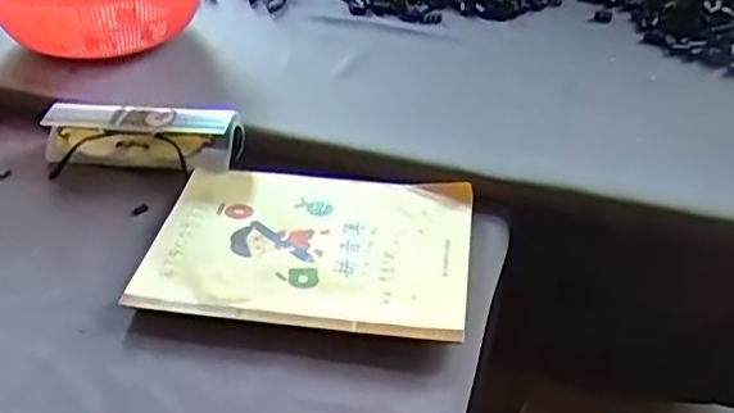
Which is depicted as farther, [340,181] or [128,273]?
[340,181]

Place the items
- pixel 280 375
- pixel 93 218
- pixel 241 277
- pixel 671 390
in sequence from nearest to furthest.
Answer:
pixel 280 375
pixel 241 277
pixel 93 218
pixel 671 390

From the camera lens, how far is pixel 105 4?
683mm

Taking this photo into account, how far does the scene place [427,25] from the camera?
0.758 metres

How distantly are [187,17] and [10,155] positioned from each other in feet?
0.782

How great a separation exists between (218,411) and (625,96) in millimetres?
503

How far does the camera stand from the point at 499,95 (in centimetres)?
74.0

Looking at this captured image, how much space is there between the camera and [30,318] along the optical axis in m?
0.446

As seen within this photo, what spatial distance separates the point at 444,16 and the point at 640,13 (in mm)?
213

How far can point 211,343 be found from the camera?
42.7 centimetres

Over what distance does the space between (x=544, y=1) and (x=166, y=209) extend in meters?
0.509

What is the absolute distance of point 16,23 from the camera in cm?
67.6

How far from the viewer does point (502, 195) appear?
0.534 meters

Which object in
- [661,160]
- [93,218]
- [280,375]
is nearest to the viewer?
[280,375]

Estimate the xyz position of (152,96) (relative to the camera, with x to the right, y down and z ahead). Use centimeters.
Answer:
(-19.4, -9.9, 65.2)

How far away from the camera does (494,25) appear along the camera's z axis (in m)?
0.768

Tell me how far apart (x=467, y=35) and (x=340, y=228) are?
13.40 inches

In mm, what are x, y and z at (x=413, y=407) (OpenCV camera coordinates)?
(26, 110, 395)

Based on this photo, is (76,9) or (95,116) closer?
(95,116)

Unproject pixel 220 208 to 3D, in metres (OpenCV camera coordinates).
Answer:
(-0.105, 0.001, 0.515)

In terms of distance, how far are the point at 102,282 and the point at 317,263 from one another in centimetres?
13.9

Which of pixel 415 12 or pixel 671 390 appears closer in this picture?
pixel 671 390

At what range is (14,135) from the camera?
0.611m
